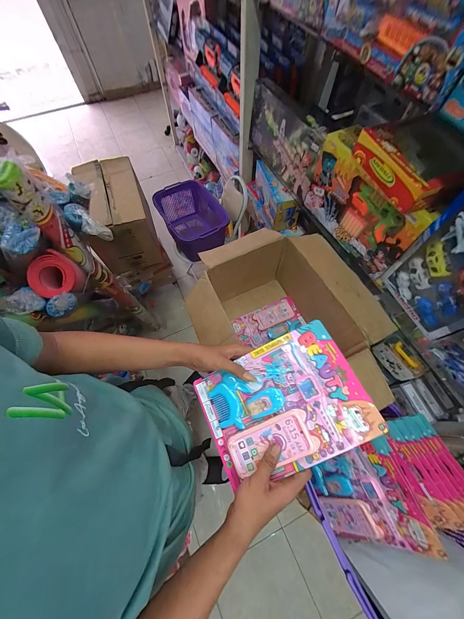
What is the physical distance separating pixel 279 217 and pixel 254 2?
585 millimetres

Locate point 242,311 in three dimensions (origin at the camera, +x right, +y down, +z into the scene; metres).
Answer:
(0.043, 0.009, 0.956)

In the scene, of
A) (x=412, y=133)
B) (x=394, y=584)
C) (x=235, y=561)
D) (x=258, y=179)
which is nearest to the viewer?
(x=235, y=561)

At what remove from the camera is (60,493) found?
0.675 feet

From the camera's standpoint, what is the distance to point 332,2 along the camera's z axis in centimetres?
46.6

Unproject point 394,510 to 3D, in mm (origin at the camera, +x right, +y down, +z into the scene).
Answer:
(324, 401, 468)

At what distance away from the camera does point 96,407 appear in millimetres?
325

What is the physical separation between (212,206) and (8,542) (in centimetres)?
152.1

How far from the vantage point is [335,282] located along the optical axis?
0.69 meters

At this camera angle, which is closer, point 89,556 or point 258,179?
point 89,556

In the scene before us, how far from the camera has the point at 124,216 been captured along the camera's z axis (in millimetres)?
1323

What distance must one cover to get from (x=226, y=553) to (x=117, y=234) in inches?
44.15

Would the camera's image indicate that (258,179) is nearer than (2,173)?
No

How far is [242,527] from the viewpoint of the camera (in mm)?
338

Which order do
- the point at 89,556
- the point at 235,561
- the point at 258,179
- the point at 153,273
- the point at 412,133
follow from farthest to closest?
the point at 153,273 → the point at 258,179 → the point at 412,133 → the point at 235,561 → the point at 89,556

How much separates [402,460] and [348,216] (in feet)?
2.14

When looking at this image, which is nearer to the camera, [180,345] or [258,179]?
[180,345]

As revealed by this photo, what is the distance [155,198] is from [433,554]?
1598mm

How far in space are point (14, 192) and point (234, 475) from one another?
2.463 ft

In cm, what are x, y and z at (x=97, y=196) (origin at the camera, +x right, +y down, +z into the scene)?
(-61.2, -51.4, 107.1)

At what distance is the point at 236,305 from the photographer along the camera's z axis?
95.6 cm

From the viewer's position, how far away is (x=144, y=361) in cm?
44.8

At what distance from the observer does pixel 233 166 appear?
51.17 inches
